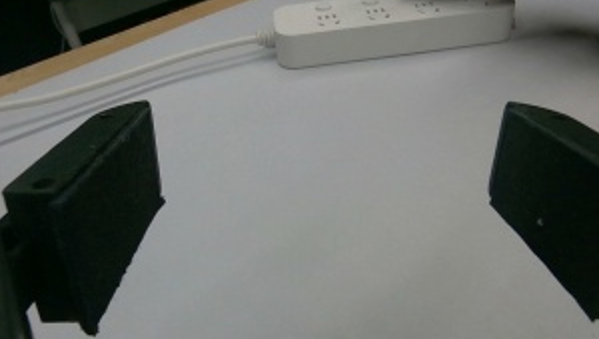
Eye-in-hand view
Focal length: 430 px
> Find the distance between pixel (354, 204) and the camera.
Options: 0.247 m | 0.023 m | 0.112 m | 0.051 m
0.247 m
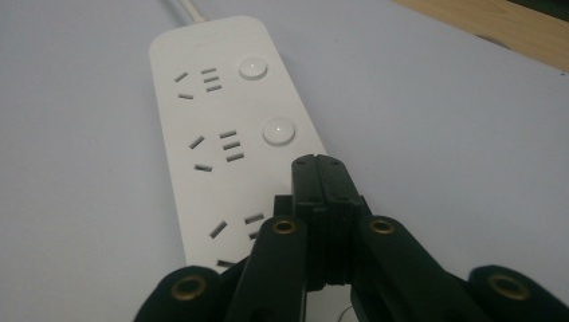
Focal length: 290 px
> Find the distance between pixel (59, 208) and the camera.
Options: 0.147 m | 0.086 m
0.147 m
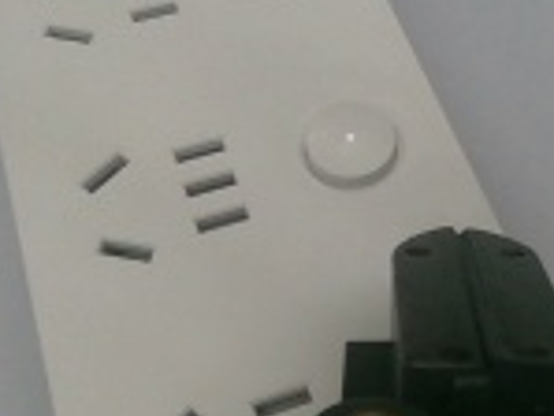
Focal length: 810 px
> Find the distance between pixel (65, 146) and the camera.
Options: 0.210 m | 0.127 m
0.127 m
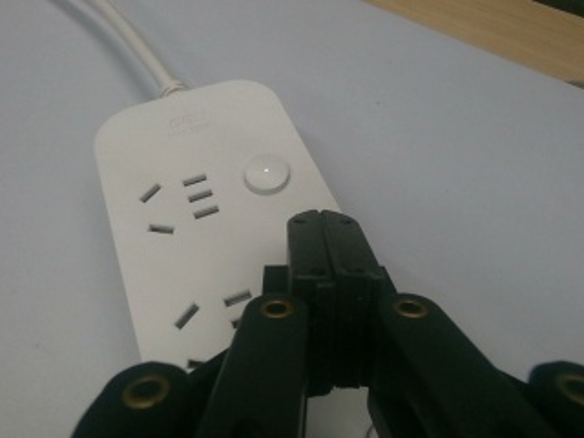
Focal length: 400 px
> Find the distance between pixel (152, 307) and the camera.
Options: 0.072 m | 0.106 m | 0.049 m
0.106 m
